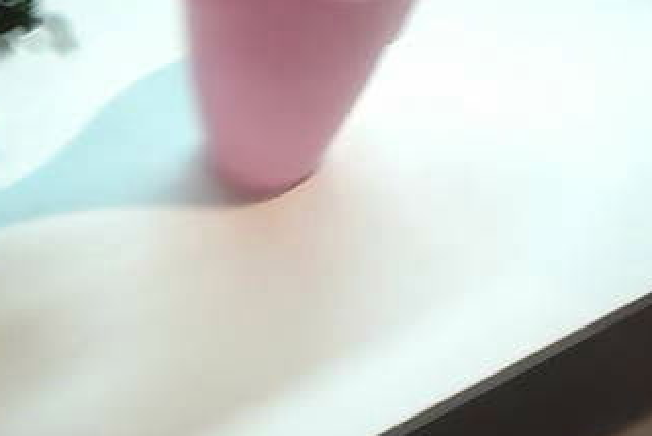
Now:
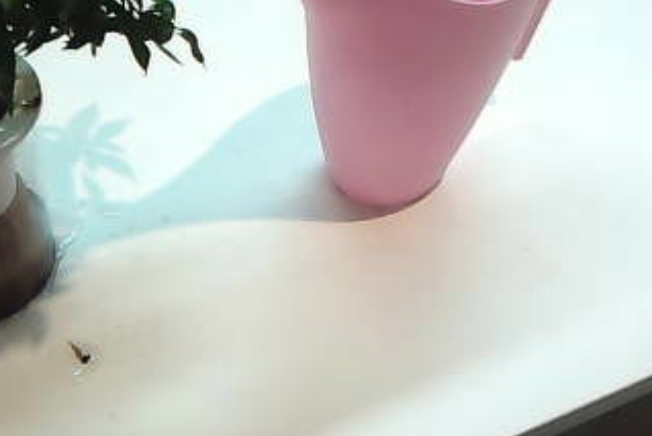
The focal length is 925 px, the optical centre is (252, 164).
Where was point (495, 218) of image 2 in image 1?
[372, 198]
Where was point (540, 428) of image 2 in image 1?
[416, 411]
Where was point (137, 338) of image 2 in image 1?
[7, 339]
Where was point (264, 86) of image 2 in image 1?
[138, 64]
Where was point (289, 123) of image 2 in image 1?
[164, 104]
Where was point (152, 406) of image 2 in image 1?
[24, 410]
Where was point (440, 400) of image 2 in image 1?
[319, 388]
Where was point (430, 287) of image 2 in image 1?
[308, 272]
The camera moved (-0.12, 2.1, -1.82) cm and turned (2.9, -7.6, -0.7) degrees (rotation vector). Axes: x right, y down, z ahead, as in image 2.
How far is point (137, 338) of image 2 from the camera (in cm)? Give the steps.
In image 1: (7, 339)
Lens distortion: small
Without the rotation = (7, 339) rotated by (-2.9, 7.6, 0.7) degrees = (130, 381)
Parallax in y = 381 - 338 = 43 px
Pixels from centre = 381 - 164 = 217 px
Depth = (focal length * move down - pixels from centre * move ahead) / parallax = (925 * 2.1 - 217 * (-1.82)) / 43 = (1942.5 - (-394.94)) / 43 = 2337.44 / 43 = 54.4 cm
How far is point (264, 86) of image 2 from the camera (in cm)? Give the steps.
In image 1: (138, 64)
Lens distortion: small
Without the rotation = (138, 64) rotated by (-2.9, 7.6, 0.7) degrees = (262, 111)
Parallax in y = 111 - 86 = 25 px
Pixels from centre = 111 - 164 = -53 px
Depth = (focal length * move down - pixels from centre * move ahead) / parallax = (925 * 2.1 - (-53) * (-1.82)) / 25 = (1942.5 - 96.46) / 25 = 1846.04 / 25 = 73.8 cm
